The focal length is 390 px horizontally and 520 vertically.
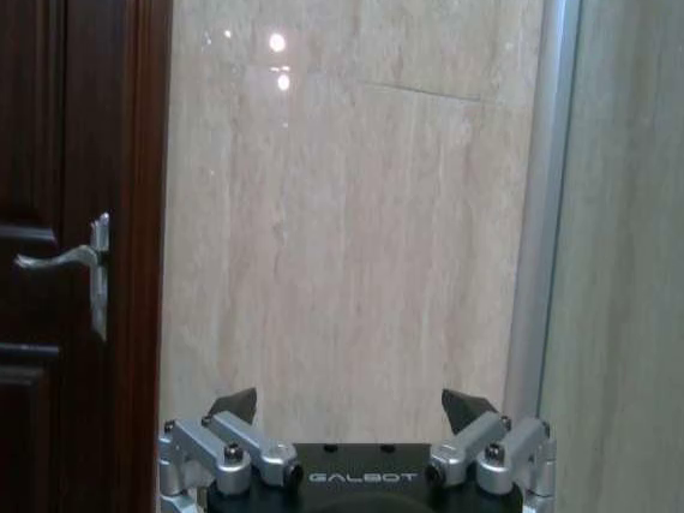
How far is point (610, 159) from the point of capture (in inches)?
22.51

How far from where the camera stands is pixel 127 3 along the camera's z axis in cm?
47.5

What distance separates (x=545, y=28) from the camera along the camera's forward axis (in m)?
0.552

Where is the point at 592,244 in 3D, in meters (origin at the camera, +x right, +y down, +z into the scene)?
(0.367, -0.013, 0.580)

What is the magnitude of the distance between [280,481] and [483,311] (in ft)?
1.660

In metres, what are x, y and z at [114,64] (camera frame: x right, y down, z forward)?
(-0.342, -0.216, 0.574)

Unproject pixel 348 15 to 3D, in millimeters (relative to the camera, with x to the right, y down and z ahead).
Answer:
(8, -240, 522)

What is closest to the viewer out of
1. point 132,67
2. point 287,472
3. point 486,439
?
point 287,472

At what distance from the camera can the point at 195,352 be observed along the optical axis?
20.54 inches

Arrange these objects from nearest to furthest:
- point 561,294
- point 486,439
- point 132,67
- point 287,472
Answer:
point 287,472, point 486,439, point 132,67, point 561,294

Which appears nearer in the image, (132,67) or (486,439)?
(486,439)

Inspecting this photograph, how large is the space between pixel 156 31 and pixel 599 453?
30.22 inches

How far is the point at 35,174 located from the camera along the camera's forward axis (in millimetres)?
569

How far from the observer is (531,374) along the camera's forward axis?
0.549 meters

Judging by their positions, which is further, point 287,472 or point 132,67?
point 132,67

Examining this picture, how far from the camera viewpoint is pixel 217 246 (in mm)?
517

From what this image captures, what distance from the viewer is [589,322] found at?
1.935 feet

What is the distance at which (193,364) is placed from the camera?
0.522 m

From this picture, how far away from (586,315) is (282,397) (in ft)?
1.503

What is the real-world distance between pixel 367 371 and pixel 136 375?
0.313m

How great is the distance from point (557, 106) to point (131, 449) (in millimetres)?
666

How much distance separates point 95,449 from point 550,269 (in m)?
0.726
